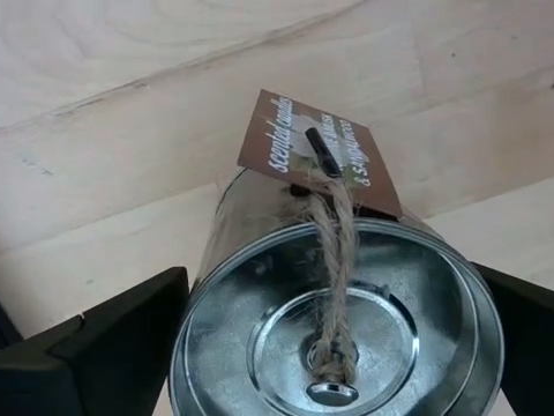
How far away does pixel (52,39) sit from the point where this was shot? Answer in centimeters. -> 13.5 centimeters
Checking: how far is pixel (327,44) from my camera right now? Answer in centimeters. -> 13.9 centimeters
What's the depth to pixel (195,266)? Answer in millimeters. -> 167 millimeters
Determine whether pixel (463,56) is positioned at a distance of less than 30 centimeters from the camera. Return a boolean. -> true
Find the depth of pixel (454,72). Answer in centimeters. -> 14.3 centimeters
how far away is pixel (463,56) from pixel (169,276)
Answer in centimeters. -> 13.3 centimeters
